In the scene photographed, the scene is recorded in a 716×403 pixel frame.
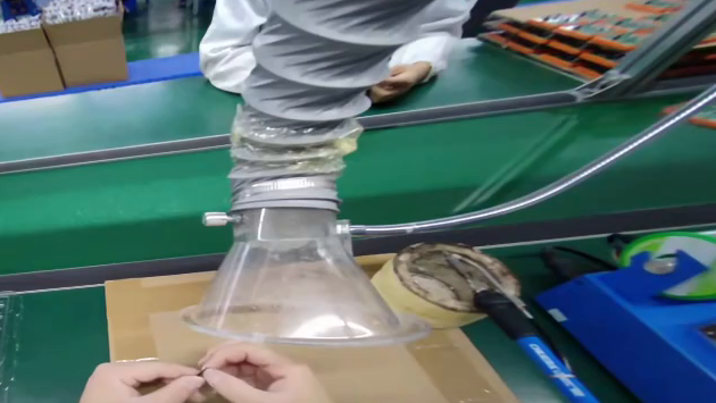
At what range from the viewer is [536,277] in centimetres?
57.3

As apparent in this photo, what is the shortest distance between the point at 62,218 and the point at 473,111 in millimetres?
739

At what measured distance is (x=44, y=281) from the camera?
0.33 meters

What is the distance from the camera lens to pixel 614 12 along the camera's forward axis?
3.857 feet

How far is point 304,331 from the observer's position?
0.903 feet

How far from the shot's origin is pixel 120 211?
489 millimetres

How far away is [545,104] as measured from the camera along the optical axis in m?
0.98

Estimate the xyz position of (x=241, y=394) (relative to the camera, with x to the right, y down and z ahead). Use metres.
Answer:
(-0.063, 0.188, 0.257)

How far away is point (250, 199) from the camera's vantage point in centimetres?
29.9

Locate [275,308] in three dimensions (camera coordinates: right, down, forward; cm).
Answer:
(-4.5, 10.1, 27.9)

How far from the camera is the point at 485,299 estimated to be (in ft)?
1.42

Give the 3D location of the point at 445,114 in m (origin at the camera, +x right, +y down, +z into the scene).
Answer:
(0.121, -0.186, 0.851)

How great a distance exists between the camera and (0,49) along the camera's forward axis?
163.0 centimetres
